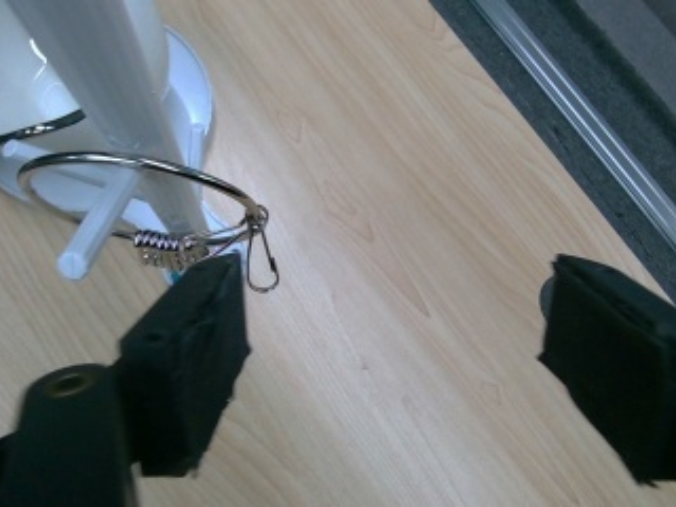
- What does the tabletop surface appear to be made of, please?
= Light wood or wood laminate.
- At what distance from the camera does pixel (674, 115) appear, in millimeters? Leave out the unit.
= 1186
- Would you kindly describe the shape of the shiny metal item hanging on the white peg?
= It is a round ring with a small clasp and a coiled section attached.
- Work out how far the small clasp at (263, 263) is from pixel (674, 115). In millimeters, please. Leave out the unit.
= 1336
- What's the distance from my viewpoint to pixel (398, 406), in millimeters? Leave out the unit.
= 326
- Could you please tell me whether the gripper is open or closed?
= It is open.
